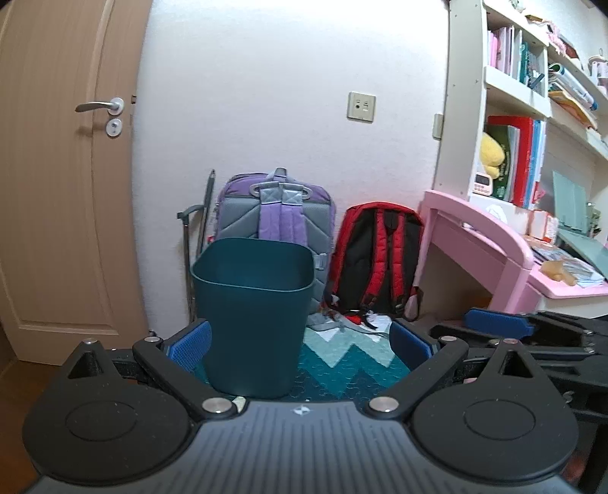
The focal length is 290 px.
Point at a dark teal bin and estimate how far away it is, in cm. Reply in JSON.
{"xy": [253, 315], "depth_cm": 46.5}
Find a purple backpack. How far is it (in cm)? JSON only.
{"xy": [276, 213], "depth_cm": 70.0}
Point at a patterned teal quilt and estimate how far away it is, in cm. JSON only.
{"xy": [353, 361], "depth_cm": 71.3}
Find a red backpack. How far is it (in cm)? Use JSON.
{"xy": [380, 258], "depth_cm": 85.4}
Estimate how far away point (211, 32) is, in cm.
65.7
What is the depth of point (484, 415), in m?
0.046
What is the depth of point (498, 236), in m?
0.508
